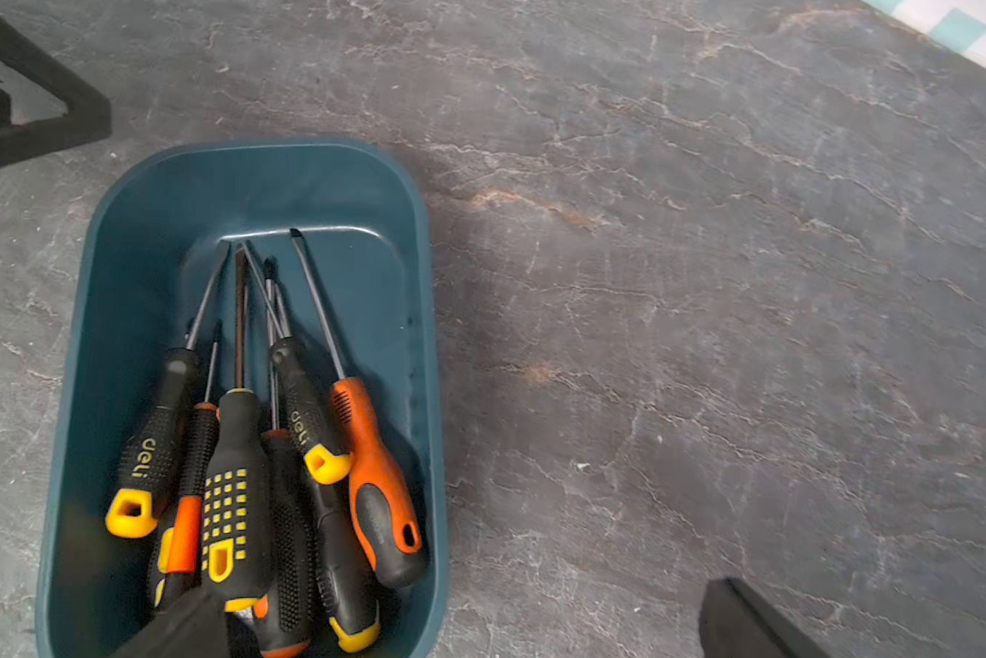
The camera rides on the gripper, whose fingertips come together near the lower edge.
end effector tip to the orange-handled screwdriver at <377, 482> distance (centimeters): 16
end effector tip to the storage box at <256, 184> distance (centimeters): 27
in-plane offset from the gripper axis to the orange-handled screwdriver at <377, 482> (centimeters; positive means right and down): (-5, 8)
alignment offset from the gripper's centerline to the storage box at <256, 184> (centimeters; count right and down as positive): (-13, -4)
